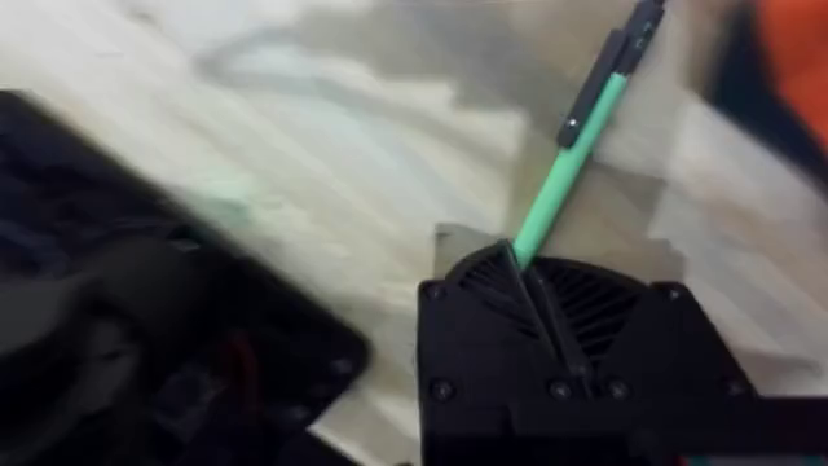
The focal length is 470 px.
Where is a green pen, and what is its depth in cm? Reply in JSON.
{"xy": [568, 163], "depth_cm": 19.7}
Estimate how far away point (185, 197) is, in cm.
21.8
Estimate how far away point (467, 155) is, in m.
0.199
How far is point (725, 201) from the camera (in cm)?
19.5
